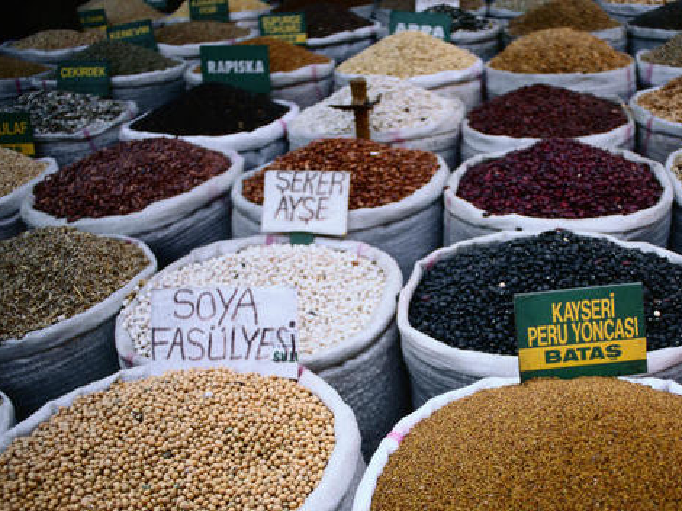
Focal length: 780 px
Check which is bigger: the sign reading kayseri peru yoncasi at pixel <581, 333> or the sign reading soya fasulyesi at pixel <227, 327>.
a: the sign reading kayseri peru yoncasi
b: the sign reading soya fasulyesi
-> b
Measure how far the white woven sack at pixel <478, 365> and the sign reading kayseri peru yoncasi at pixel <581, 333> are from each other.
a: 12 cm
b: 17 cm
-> b
